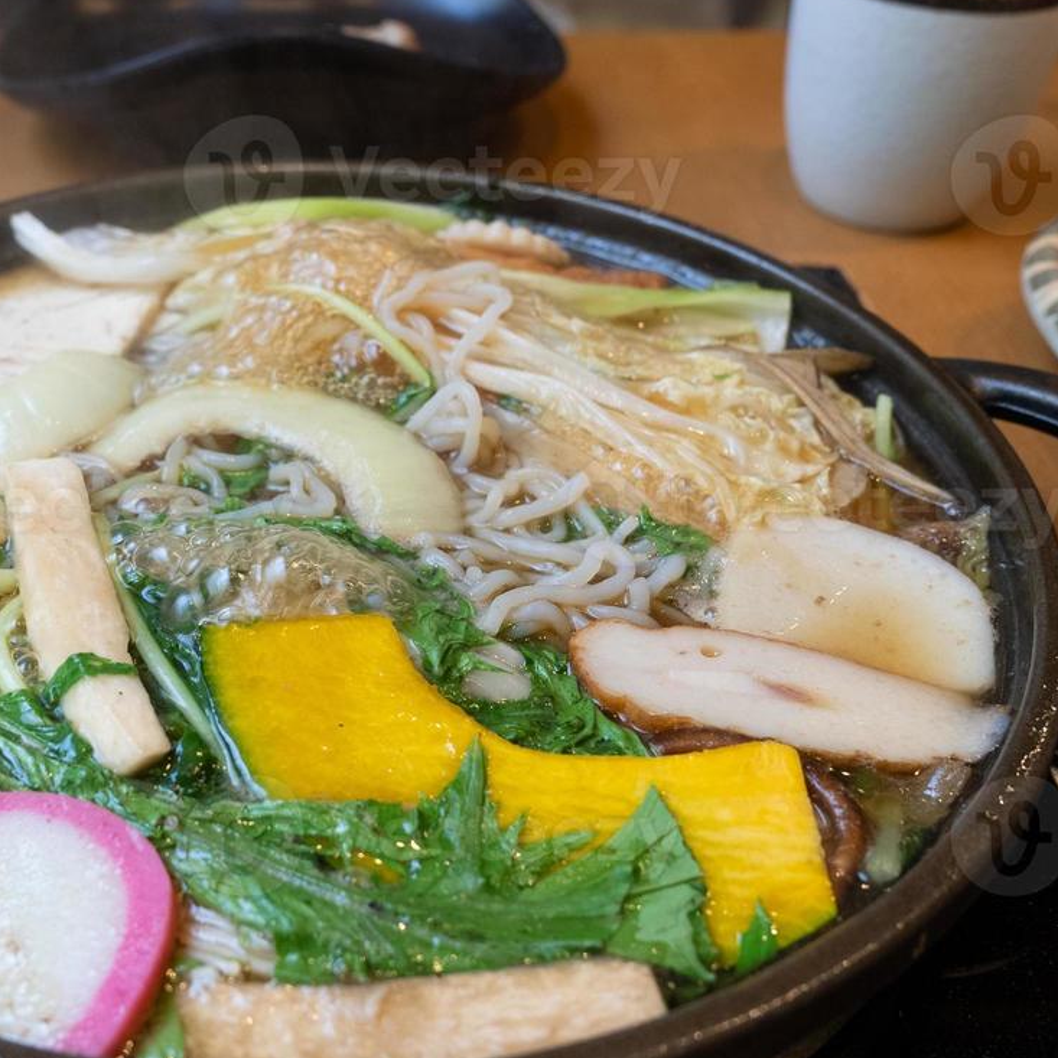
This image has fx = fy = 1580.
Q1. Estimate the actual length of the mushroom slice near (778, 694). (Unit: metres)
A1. 0.075

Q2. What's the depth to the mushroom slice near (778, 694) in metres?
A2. 0.272

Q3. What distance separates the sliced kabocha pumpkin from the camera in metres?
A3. 0.258

